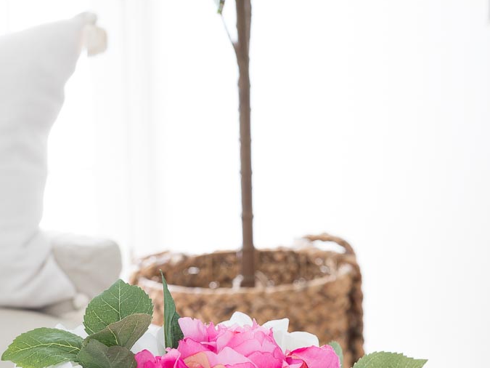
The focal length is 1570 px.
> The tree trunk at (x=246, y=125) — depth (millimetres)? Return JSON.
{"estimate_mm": 2486}
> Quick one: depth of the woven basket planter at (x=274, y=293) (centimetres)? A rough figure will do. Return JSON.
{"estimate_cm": 243}
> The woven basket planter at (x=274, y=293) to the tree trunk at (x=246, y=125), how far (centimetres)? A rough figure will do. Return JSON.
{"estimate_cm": 28}
